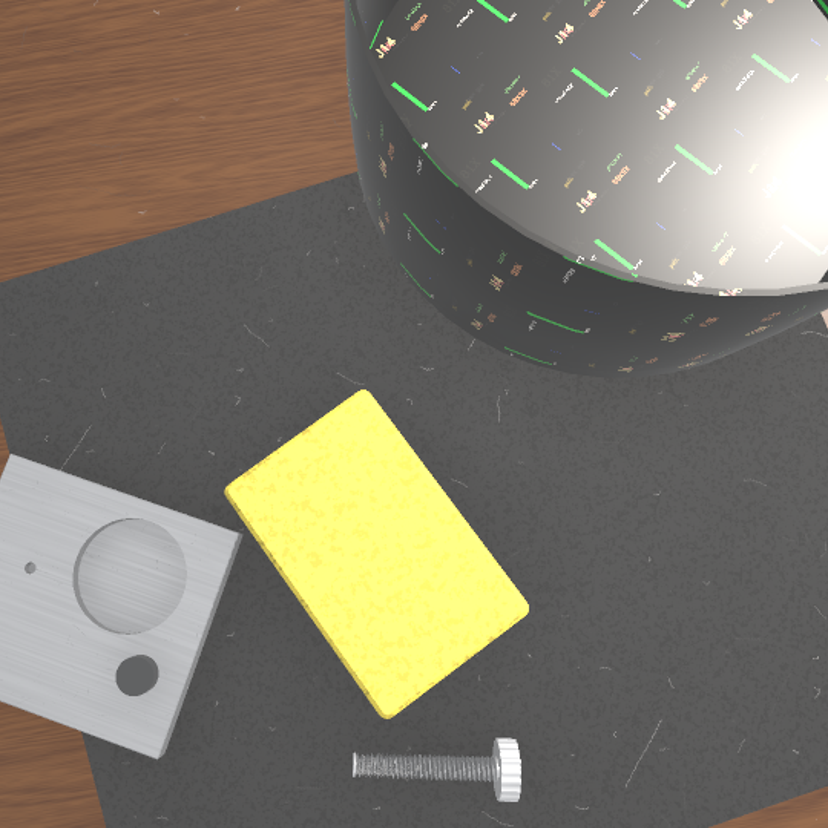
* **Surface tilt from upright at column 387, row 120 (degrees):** 0 degrees
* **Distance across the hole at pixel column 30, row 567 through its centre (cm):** 0.5 centimeters
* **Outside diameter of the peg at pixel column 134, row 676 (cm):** 1.6 centimeters
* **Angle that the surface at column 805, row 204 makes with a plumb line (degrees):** 90 degrees
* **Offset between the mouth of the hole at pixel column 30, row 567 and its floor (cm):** 0.5 centimeters
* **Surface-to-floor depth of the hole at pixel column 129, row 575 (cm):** 0.8 centimeters
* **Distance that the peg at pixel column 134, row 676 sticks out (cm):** 0.9 centimeters
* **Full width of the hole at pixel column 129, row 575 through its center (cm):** 4.9 centimeters
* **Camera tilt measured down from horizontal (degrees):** 79 degrees
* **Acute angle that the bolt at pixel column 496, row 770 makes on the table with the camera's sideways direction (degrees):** 1 degree
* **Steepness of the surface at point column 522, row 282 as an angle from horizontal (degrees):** 90 degrees
